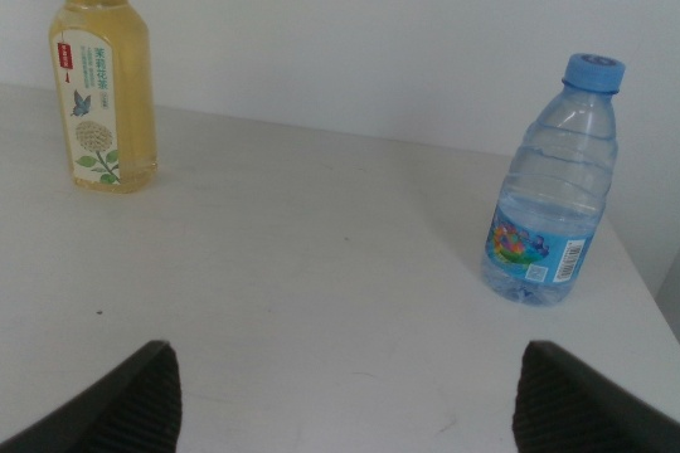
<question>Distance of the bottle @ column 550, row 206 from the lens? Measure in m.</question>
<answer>About 0.361 m.</answer>
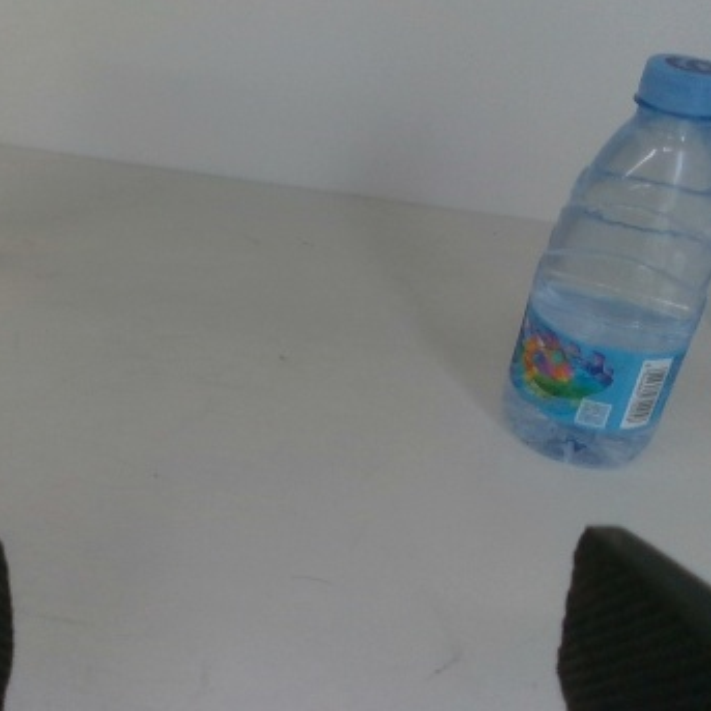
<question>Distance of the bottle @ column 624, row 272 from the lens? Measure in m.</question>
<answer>About 0.359 m.</answer>
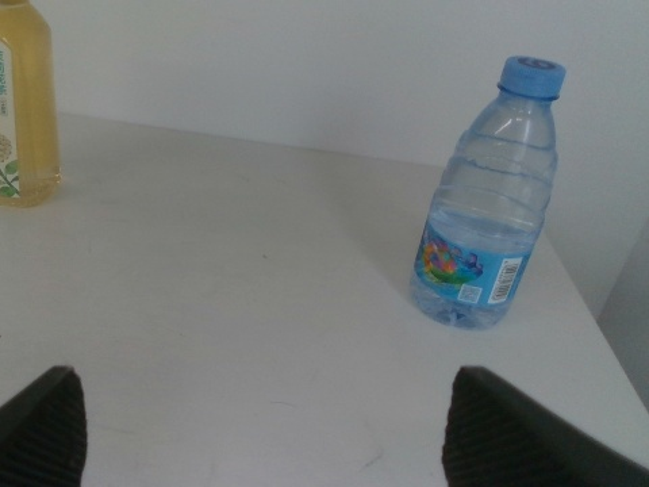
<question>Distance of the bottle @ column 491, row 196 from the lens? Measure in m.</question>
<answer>About 0.354 m.</answer>
